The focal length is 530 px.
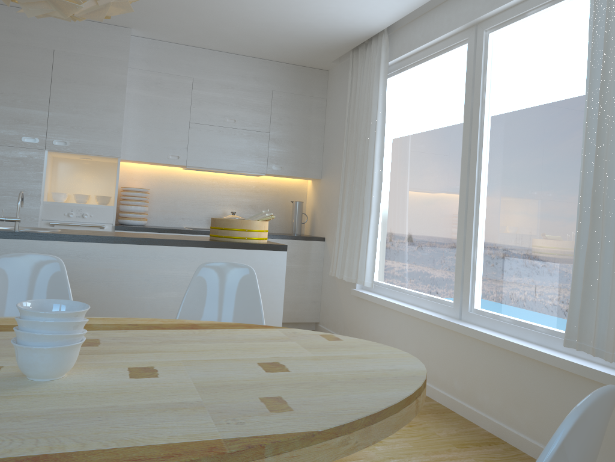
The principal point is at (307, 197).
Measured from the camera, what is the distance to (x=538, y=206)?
2.91 metres

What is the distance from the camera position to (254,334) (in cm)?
176

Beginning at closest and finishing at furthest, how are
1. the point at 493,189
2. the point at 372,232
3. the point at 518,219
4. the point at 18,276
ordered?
the point at 18,276 → the point at 518,219 → the point at 493,189 → the point at 372,232

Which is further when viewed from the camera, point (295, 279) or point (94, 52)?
point (295, 279)

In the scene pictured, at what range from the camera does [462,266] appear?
3.42m

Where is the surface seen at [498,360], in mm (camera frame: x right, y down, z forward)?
(1065, 907, 2968)

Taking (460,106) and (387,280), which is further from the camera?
(387,280)

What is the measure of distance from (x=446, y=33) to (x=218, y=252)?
215cm

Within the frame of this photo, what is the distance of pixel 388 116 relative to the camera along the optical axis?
4.53 metres

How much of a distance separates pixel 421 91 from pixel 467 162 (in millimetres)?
882

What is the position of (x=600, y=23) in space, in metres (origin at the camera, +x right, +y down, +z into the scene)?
(1.35, -0.80, 2.46)

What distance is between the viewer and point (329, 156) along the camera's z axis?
5428 mm

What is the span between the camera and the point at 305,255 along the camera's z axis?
17.4 feet

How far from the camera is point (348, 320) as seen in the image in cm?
473

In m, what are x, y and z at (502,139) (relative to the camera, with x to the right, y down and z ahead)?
(1.18, -0.35, 3.21)

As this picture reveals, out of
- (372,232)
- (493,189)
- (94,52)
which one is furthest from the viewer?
(94,52)

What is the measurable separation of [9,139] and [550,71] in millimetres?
4050

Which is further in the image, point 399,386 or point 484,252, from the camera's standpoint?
point 484,252

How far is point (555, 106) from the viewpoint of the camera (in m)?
2.85

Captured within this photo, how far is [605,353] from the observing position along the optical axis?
2.22 m

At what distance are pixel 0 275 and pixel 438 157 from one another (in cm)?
281

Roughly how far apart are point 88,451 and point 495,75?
10.2 feet

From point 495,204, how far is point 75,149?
3416 millimetres
